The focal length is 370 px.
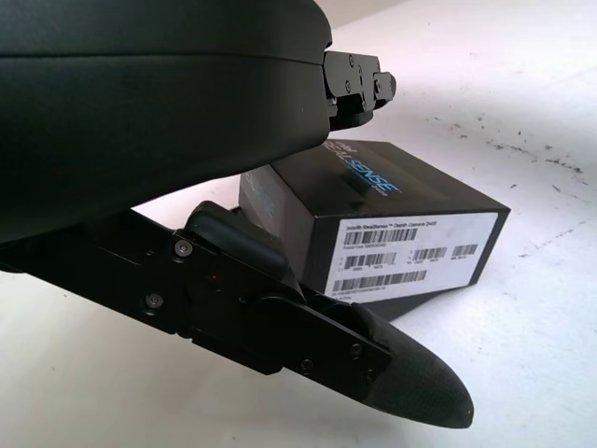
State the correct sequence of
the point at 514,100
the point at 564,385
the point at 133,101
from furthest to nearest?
the point at 514,100 → the point at 564,385 → the point at 133,101

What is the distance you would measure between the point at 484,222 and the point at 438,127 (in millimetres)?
176

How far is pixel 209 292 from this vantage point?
0.275ft

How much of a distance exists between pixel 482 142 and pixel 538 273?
13.3 cm

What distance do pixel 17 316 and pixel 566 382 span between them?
28.7 cm

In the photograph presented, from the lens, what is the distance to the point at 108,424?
0.17m

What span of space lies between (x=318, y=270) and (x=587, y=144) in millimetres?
229

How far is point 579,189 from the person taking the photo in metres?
0.21

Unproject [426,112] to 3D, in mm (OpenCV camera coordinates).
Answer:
(120, -101, 338)

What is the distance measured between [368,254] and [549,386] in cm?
8.5

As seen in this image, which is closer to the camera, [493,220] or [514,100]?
[493,220]

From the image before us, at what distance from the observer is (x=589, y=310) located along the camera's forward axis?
15.7 centimetres

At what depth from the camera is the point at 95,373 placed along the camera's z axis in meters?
0.19

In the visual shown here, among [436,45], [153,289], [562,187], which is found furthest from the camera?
[436,45]

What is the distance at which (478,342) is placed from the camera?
158 millimetres

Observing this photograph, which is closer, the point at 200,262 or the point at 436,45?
the point at 200,262

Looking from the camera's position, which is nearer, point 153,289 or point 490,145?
point 153,289

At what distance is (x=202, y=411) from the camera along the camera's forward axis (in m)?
0.16

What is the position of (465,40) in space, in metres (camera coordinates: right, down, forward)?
(0.215, -0.231, 0.464)

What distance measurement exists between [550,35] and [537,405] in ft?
1.42

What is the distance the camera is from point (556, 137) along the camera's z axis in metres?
0.26

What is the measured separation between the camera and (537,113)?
0.29 meters

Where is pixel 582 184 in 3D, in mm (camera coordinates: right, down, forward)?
(171, -22, 217)
